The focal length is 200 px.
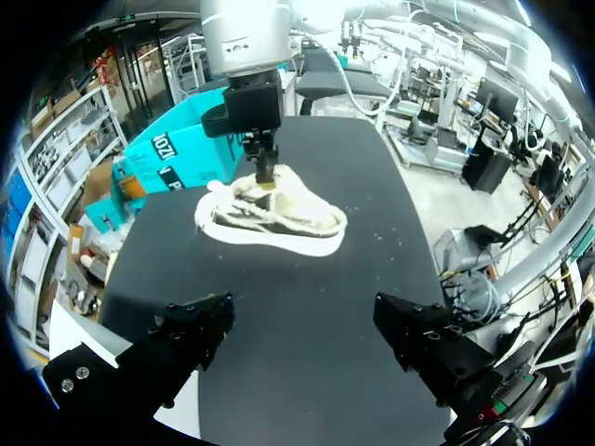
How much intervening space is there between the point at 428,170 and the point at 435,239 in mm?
903

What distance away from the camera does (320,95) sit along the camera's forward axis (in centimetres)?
104.3

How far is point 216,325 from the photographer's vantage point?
8.3 centimetres

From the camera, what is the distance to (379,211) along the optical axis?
363 mm

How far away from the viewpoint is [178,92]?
247.8cm

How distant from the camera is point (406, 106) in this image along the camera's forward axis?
2.40 metres

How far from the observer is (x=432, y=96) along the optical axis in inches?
106.25

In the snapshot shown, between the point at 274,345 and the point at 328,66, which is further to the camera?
the point at 328,66

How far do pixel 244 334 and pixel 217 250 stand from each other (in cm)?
15.3

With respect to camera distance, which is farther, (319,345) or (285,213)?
(285,213)

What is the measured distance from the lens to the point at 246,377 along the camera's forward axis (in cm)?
19.7

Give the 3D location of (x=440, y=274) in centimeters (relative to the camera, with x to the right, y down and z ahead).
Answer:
(73.0, 24.3, 87.3)

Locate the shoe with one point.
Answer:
(274,217)

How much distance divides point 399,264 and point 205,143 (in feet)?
1.39

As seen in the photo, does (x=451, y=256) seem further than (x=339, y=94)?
No

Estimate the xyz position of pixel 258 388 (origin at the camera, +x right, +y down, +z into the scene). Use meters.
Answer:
(-0.062, 0.207, 0.189)

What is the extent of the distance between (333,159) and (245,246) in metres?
0.31

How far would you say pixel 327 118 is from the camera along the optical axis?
642 mm
